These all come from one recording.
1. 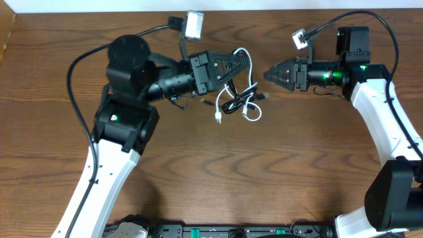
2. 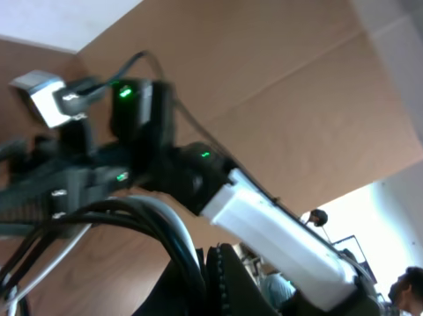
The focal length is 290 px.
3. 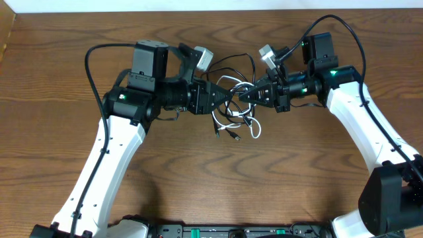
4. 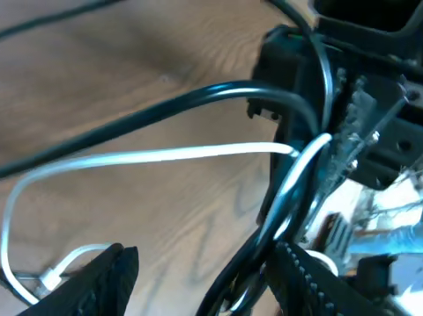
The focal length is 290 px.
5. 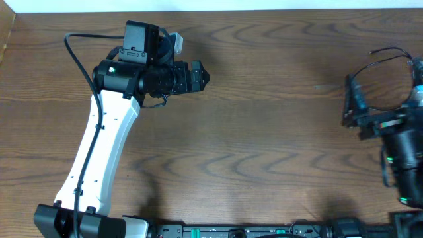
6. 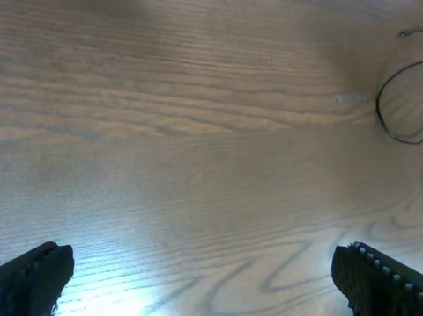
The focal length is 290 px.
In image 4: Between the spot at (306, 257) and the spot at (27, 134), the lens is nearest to the spot at (306, 257).
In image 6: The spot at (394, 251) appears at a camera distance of 22.0in.
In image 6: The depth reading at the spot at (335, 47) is 18.7in.
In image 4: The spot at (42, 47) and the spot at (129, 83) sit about 4.7in from each other.
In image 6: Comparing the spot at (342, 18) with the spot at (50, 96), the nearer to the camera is the spot at (50, 96).
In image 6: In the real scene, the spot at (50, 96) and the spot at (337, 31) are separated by 17.5in, point to point.
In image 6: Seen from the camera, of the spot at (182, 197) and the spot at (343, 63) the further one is the spot at (343, 63).
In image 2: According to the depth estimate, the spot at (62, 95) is 9.2in from the camera.
